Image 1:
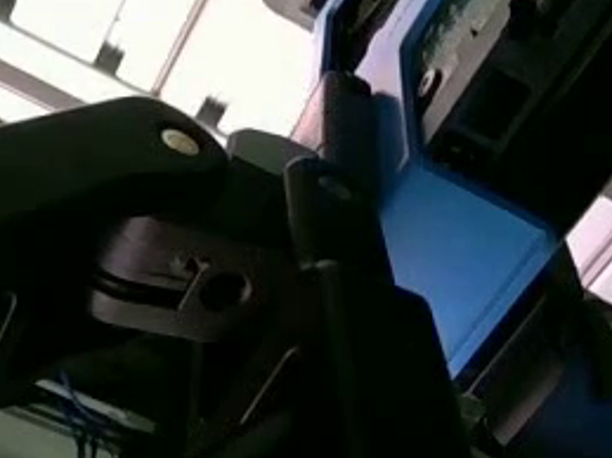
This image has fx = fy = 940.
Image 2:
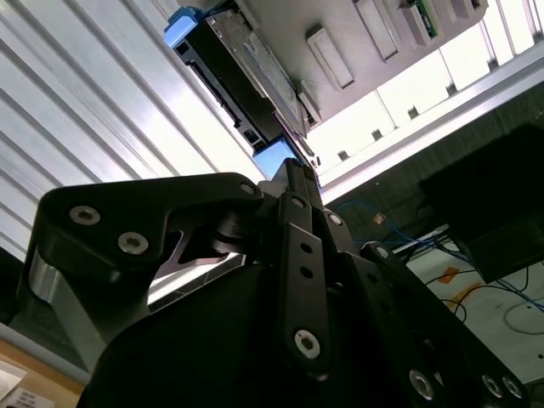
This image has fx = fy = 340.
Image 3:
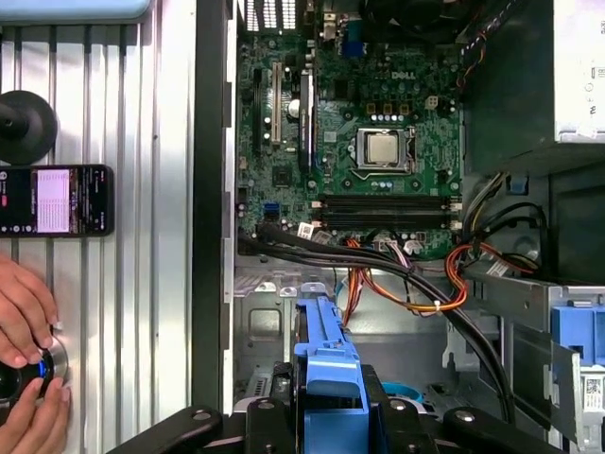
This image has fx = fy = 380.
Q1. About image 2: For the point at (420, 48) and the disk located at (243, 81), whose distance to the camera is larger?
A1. That would be the point at (420, 48).

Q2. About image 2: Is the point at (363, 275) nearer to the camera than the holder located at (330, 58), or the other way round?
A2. Should be the point at (363, 275).

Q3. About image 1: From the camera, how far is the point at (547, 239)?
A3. Depth: 13.0 centimeters.

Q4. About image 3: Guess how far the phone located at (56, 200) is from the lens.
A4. Depth: 40.8 centimeters.

